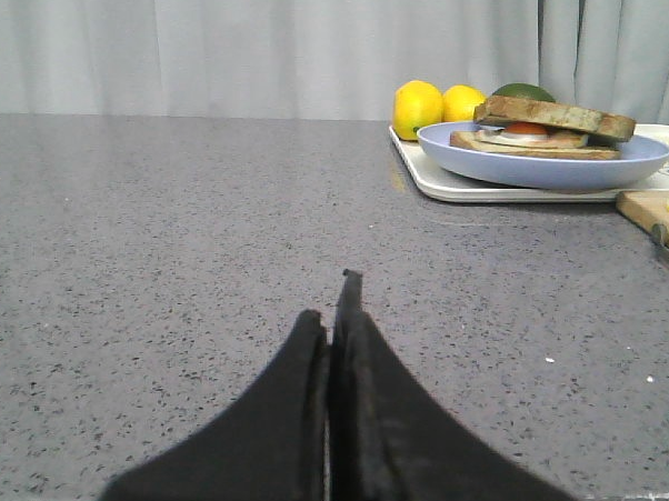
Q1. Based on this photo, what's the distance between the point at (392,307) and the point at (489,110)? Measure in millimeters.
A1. 270

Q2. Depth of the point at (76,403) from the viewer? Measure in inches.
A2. 9.3

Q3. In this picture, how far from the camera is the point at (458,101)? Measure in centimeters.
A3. 63.6

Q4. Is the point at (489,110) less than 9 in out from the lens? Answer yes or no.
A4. No

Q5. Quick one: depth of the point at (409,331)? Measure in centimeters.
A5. 28.6

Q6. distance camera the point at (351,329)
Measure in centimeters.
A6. 11.1

